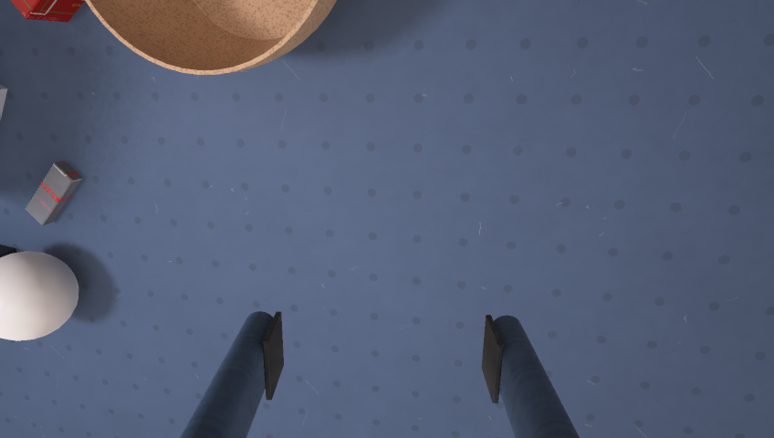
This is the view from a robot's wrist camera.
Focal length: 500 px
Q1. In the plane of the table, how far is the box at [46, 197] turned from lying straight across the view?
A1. 46 deg

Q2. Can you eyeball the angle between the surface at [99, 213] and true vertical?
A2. 90 deg

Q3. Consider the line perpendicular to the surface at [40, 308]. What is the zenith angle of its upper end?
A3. 63 deg

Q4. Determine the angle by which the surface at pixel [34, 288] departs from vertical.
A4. 27 deg

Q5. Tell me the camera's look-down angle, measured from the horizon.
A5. 68 deg

